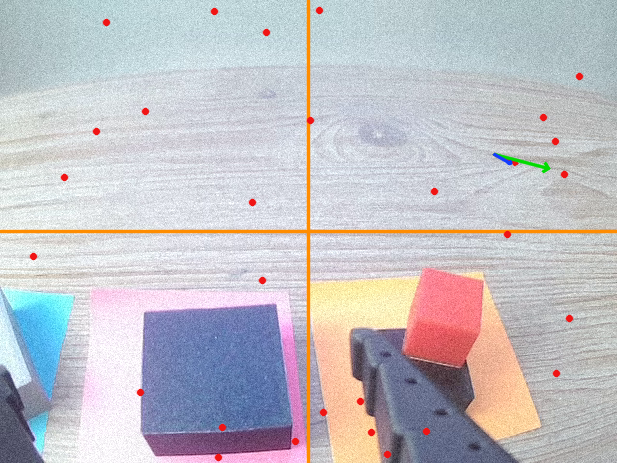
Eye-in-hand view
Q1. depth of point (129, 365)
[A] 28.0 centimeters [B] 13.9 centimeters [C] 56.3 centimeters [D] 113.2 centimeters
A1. [A] 28.0 centimeters

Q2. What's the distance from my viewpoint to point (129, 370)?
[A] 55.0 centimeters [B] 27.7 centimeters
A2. [B] 27.7 centimeters

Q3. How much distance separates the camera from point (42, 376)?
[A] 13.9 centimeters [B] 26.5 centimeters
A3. [B] 26.5 centimeters

